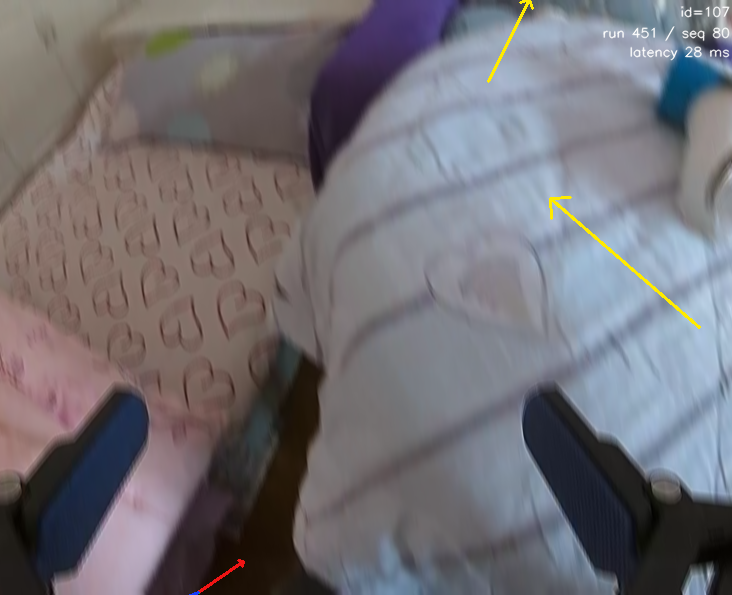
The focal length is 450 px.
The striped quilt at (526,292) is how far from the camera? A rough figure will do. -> 22 cm
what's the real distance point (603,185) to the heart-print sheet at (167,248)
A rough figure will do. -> 78 cm
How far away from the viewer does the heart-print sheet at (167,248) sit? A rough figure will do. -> 82 cm
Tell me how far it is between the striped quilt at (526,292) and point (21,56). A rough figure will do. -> 178 cm
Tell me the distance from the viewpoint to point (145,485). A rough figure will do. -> 45 cm
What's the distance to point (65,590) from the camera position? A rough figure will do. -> 34 cm
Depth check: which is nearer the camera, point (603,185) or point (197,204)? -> Point (603,185)
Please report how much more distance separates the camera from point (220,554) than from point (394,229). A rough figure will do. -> 52 cm
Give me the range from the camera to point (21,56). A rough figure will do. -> 110 cm
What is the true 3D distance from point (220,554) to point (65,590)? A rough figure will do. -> 48 cm
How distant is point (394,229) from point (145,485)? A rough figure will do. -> 42 cm
